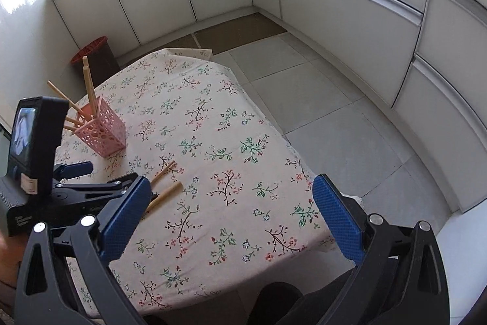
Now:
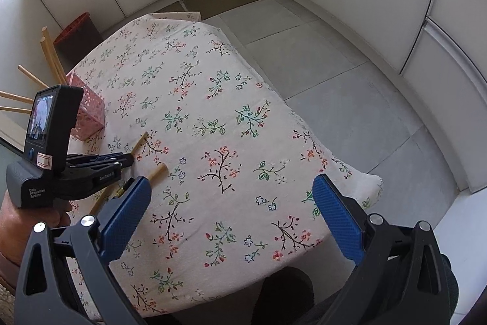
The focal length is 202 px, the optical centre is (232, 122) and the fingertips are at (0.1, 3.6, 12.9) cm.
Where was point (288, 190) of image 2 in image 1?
[280, 205]
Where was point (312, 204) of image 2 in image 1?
[299, 216]
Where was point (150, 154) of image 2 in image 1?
[167, 172]
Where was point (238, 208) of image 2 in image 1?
[239, 218]
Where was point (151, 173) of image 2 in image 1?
[168, 188]
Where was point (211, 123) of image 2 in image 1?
[220, 151]
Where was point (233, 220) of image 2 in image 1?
[235, 228]
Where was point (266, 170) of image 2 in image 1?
[262, 189]
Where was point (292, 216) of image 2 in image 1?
[282, 225]
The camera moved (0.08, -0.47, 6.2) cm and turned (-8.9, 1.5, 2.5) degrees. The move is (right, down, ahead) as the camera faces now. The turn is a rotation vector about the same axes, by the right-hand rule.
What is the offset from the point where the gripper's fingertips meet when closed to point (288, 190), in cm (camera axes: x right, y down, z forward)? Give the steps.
In image 1: (280, 205)
Lens distortion: too large to triangulate
Estimated depth ≈ 20.0 cm
Right of the camera ≈ 6.0 cm
Down from the camera ≈ 7.2 cm
Offset = (right, down, depth) − fingertips = (6.0, 7.2, 20.0) − (0.1, 3.6, 12.9) = (5.9, 3.6, 7.1) cm
If I closed now, would that point be between the fingertips? no
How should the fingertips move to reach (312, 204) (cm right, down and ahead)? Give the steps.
In image 1: (299, 216)
Lens distortion: too large to triangulate
Estimated depth ≈ 18.6 cm
Right of the camera ≈ 8.4 cm
Down from the camera ≈ 8.6 cm
Offset = (right, down, depth) − fingertips = (8.4, 8.6, 18.6) − (0.1, 3.6, 12.9) = (8.3, 5.0, 5.7) cm
If I closed now, would that point be between the fingertips? no
